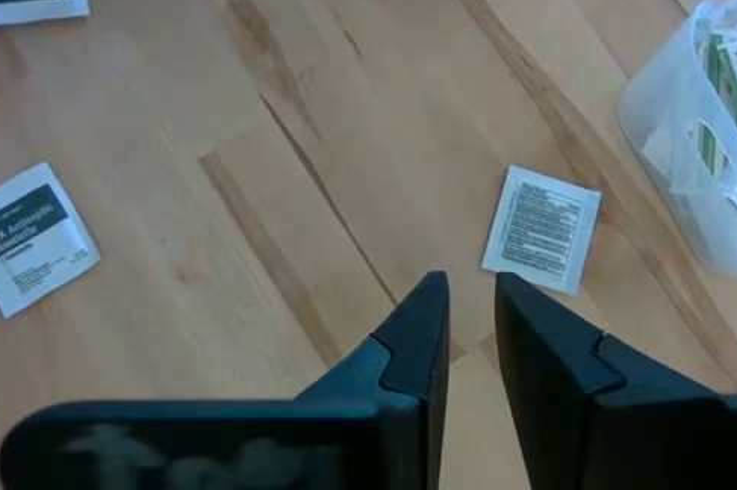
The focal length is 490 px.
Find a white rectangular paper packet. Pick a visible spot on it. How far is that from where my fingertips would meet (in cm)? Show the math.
Where the fingertips would meet: pixel (483, 298), depth ≈ 10.9 cm
White rectangular paper packet: pixel (541, 233), depth ≈ 25.6 cm
Ahead = object depth − fingertip depth = 25.6 − 10.9 = 14.7 cm
Right of the fingertips ≈ 4.4 cm
Down from the fingertips ≈ -0.9 cm
Straight-line distance = √(ahead² + right² + down²) = √(14.7² + 4.4² + (-0.9)²) = 15.4 cm
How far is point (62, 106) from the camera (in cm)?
24.0
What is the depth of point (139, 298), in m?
0.234
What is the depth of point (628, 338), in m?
0.256
